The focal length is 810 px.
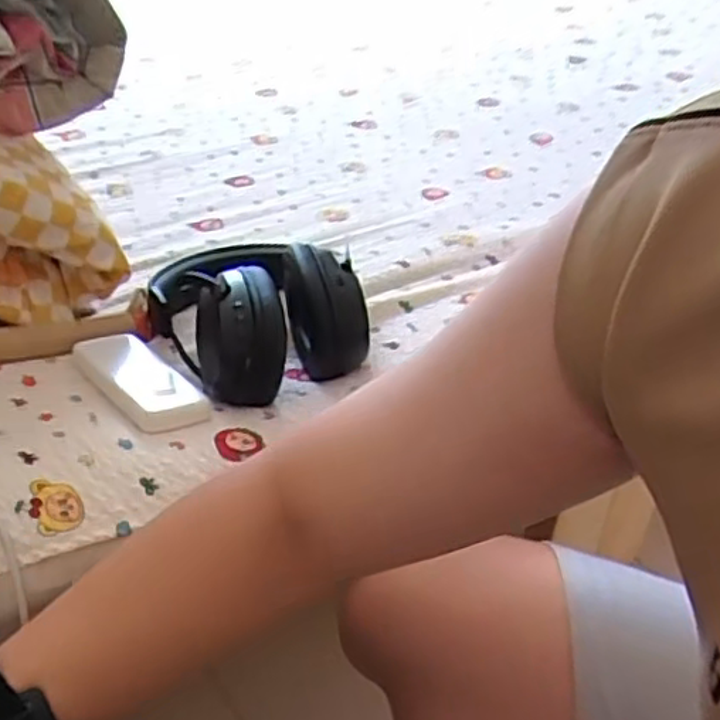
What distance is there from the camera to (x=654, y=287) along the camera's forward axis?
10.80 inches

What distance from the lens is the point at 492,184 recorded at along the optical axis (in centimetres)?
107.8

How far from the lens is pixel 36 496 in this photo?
0.47 metres

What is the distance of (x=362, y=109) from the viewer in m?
1.40

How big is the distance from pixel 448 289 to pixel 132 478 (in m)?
0.38

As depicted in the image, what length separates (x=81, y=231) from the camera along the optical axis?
0.66m

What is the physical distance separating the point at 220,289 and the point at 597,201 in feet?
1.13

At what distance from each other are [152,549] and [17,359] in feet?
0.97

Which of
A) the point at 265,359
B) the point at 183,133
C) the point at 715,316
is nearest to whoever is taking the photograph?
the point at 715,316

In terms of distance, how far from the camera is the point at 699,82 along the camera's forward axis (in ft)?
4.97

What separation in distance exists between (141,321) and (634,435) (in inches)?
18.91

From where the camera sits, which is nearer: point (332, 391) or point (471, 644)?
point (471, 644)

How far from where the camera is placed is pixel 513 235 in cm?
89.0

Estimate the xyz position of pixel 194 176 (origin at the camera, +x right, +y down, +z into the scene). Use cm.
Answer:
(-21.6, -22.7, 108.2)

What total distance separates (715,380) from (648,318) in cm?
2.8

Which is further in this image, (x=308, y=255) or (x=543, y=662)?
(x=308, y=255)

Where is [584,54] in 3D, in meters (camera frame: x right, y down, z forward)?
(0.402, -0.545, 1.703)

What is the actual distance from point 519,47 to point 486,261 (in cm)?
101.1

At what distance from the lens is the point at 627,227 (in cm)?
28.9

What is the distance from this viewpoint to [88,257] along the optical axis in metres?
0.67

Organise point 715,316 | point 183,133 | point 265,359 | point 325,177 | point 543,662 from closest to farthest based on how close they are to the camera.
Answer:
point 715,316, point 543,662, point 265,359, point 325,177, point 183,133

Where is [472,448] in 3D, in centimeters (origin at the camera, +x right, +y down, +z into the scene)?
(4.7, 4.0, 36.0)

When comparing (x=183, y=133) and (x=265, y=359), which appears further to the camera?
(x=183, y=133)
